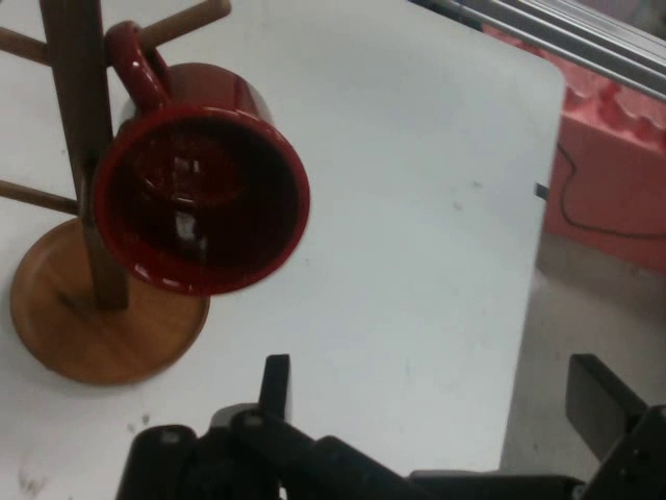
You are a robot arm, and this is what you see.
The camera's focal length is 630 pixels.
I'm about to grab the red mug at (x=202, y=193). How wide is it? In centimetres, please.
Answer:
8.6
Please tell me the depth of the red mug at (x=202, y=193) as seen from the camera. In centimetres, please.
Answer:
37.6
